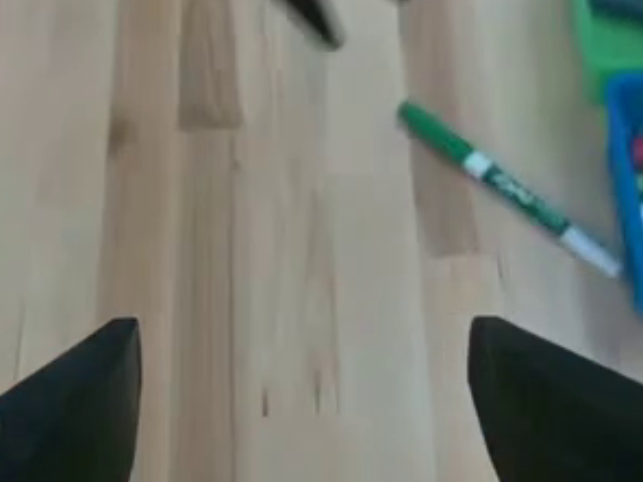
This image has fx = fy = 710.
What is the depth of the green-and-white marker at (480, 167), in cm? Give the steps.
Real span ≈ 13.7 cm
Edge pixels: (401, 108), (620, 272)
Span in the image = √((620 - 401)² + (272 - 108)²) = 274 px
Distance from the camera = focal length · real span / span in the image = 710 · 13.7 / 274 = 35.5 cm
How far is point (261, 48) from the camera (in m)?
0.422
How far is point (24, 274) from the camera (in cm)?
40.5
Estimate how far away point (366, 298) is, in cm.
36.2
